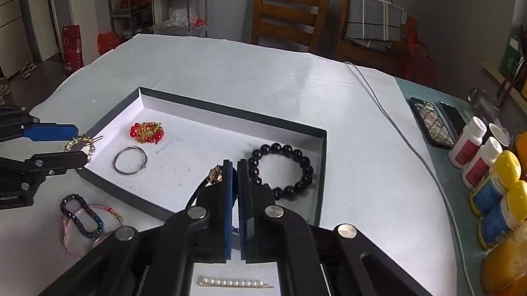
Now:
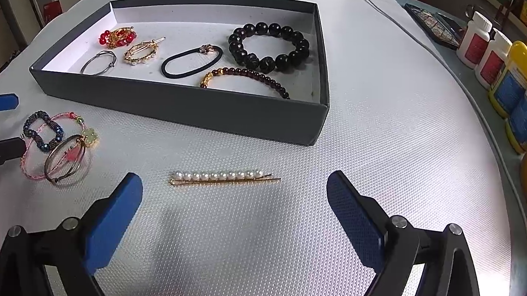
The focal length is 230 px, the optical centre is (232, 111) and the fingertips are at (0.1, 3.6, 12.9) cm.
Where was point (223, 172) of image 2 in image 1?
[235, 279]
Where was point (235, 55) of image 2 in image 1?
[251, 183]
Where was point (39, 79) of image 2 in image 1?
[81, 173]
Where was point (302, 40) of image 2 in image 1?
[308, 167]
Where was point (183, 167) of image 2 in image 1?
[208, 272]
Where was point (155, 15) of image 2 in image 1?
[181, 112]
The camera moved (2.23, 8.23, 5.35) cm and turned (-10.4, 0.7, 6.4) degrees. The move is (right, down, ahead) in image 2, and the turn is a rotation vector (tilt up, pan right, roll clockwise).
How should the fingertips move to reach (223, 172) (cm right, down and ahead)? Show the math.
Match in image 1: (235, 279)
Lens distortion: too large to triangulate
Depth by eye ≈ 14.4 cm
Right of the camera = (x - centre x) * depth / focal length = (223 - 232) * 14.4 / 230 = -0.6 cm
Down from the camera = (y - centre y) * depth / focal length = (172 - 111) * 14.4 / 230 = 3.8 cm
Offset = (right, down, depth) - fingertips = (-0.6, 3.8, 14.4) - (0.1, 3.6, 12.9) = (-0.7, 0.2, 1.5) cm
Between the fingers? maybe
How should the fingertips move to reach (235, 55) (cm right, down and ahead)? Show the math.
Match in image 1: (251, 183)
Lens distortion: small
With the camera's turn undone = (251, 183) rotated by (10.4, -0.7, -6.4) degrees = (253, 137)
Disparity in y = 137 - 55 = 82 px
Pixels from centre = 137 - 111 = 26 px
Depth = (focal length * move down - pixels from centre * move ahead) / disparity = (230 * 8.23 - 26 * 5.35) / 82 = (1892.9 - 139.1) / 82 = 1753.8 / 82 = 21.4 cm
Right of the camera = (x - centre x) * depth / focal length = (235 - 232) * 21.4 / 230 = 0.3 cm
Down from the camera = (y - centre y) * depth / focal length = (55 - 111) * 21.4 / 230 = -5.2 cm
Offset = (right, down, depth) - fingertips = (0.3, -5.2, 21.4) - (0.1, 3.6, 12.9) = (0.2, -8.8, 8.5) cm
Between the fingers? no
